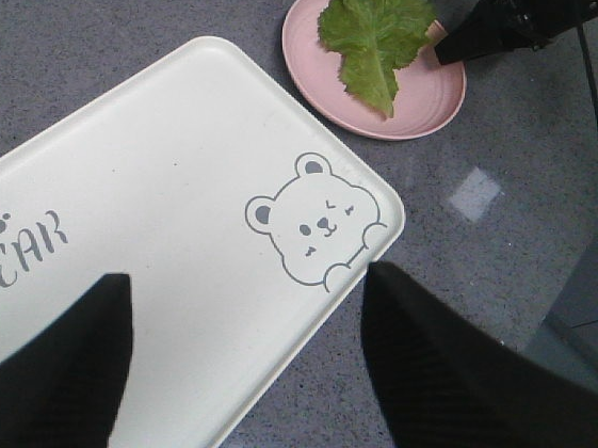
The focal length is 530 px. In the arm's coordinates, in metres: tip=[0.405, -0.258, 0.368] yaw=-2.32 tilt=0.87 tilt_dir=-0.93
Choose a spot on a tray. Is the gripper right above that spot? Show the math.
Tray: pixel (194, 181)
Spot straight below the gripper: (146, 393)
Gap right in the image ~ 0.026 m
Gap up in the image ~ 0.169 m
Image right, in the arm's axes = (cos(yaw), sin(yaw)) = (cos(-2.32), sin(-2.32)) = (-0.681, -0.732)
Image up, in the arm's axes = (-sin(yaw), cos(yaw)) = (0.732, -0.681)
Move = gap right * image right + gap up * image up = 0.026 * (-0.681, -0.732) + 0.169 * (0.732, -0.681) = (0.106, -0.134) m
Target = tip + move = (0.405, -0.258) + (0.106, -0.134) = (0.511, -0.392) m
Distance to move = sqrt(0.106**2 + (-0.134)**2) = 0.171 m
Lined up (within 0.02 m)? 0.171 >= 0.02, so no
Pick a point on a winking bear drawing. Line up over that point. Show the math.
Winking bear drawing: pixel (319, 221)
Spot straight below the gripper: (146, 393)
Gap right in the image ~ 0.137 m
Gap up in the image ~ 0.141 m
Image right, in the arm's axes = (cos(yaw), sin(yaw)) = (cos(-2.32), sin(-2.32)) = (-0.681, -0.732)
Image up, in the arm's axes = (-sin(yaw), cos(yaw)) = (0.732, -0.681)
Move = gap right * image right + gap up * image up = 0.137 * (-0.681, -0.732) + 0.141 * (0.732, -0.681) = (0.010, -0.196) m
Target = tip + move = (0.405, -0.258) + (0.010, -0.196) = (0.415, -0.454) m
Distance to move = sqrt(0.010**2 + (-0.196)**2) = 0.196 m
Lined up already (within 0.02 m)? 0.196 >= 0.02, so no
